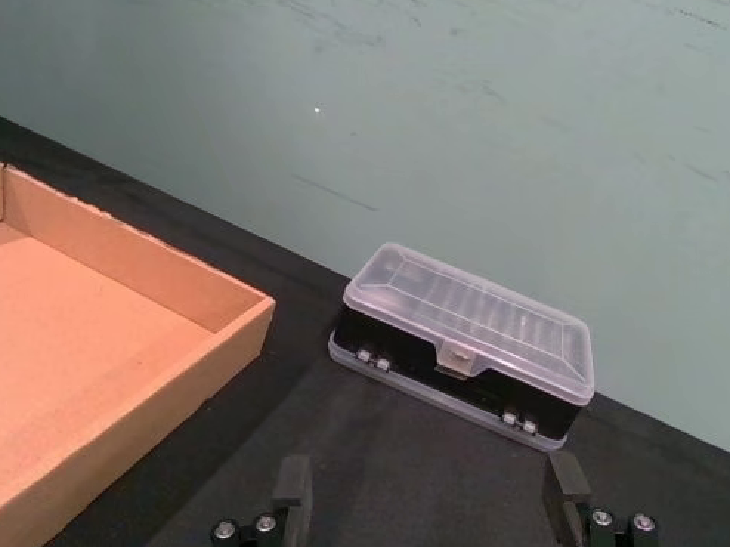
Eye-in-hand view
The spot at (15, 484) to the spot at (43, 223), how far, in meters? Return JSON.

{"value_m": 0.227}

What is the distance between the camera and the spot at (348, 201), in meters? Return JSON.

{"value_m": 0.733}

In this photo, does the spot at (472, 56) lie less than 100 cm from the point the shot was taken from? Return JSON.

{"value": true}

